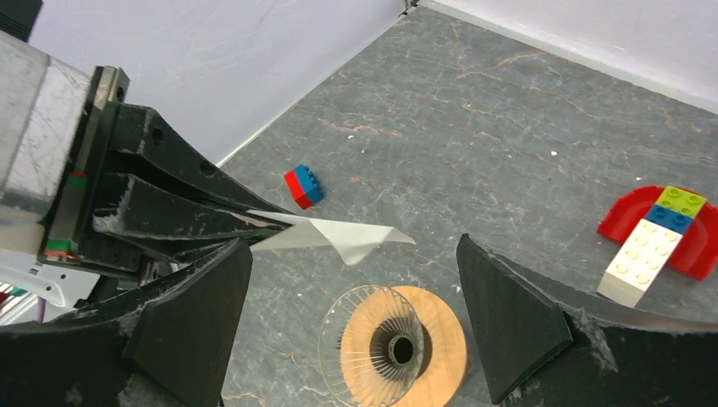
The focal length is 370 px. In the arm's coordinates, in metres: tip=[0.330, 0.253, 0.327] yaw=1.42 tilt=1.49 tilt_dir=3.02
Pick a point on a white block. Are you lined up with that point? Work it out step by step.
White block: pixel (651, 242)
Going straight down, the gripper lands at: (445, 357)
Error right in the image ≈ 0.193 m
Error up in the image ≈ 0.084 m
Image right, in the arm's axes = (cos(yaw), sin(yaw)) = (cos(1.42), sin(1.42)) = (0.150, 0.989)
Image up, in the arm's axes = (-sin(yaw), cos(yaw)) = (-0.989, 0.150)
Move = error right · image right + error up · image up = 0.193 · (0.150, 0.989) + 0.084 · (-0.989, 0.150) = (-0.054, 0.203) m
New position = tip + move = (0.330, 0.253) + (-0.054, 0.203) = (0.276, 0.456) m
Length of the move = √((-0.054)² + 0.203²) = 0.210 m
Lined up (within 0.02 m)? 0.210 ≥ 0.02, so no
